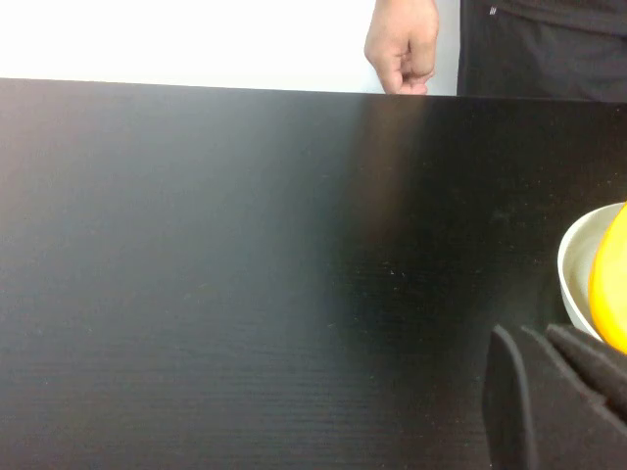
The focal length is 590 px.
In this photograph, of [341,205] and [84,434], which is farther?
[341,205]

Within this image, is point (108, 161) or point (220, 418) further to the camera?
point (108, 161)

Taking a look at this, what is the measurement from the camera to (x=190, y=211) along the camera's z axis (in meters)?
0.441

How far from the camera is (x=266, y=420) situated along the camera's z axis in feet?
1.001

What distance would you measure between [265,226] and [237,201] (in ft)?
0.135

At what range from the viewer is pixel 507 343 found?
0.335 ft

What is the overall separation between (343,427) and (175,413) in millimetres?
88

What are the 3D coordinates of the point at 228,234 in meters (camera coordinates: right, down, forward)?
(-0.057, -0.006, 0.413)

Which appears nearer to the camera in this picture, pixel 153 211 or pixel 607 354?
pixel 607 354

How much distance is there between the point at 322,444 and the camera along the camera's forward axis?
29.4cm

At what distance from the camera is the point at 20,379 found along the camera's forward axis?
333 mm

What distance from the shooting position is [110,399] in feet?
1.050

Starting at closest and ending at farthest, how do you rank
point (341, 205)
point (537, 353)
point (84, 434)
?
point (537, 353) < point (84, 434) < point (341, 205)

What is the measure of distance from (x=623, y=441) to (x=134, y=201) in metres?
0.427

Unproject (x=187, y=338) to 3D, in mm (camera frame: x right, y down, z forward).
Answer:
(-72, 56, 348)

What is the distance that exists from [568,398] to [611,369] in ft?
0.048

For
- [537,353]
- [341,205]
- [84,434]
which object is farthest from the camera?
[341,205]

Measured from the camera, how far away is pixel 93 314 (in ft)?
1.204

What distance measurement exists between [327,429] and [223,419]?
2.12 inches

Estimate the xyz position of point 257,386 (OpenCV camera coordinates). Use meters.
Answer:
(-0.029, 0.078, 0.321)

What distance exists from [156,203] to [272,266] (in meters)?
0.123

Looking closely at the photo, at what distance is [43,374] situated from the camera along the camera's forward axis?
0.335 m

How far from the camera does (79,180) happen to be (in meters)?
0.482
